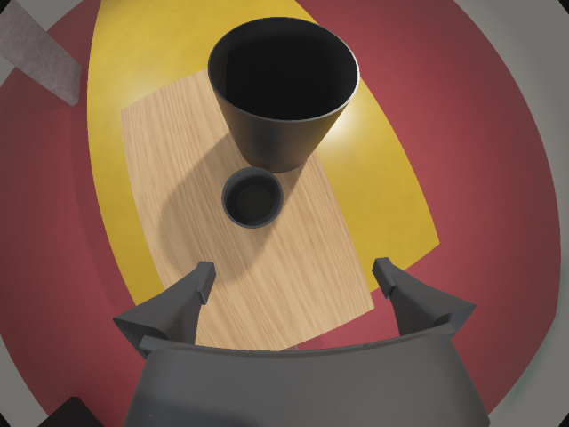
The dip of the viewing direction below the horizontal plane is 84°.
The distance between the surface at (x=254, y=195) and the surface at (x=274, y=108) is 5.6 inches.
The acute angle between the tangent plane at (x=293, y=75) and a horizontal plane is 88°.
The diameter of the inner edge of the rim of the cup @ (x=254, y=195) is 2.6 inches.
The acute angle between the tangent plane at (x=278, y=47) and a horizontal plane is 89°.
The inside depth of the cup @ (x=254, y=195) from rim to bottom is 2.2 inches.
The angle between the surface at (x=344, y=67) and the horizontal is 90°.
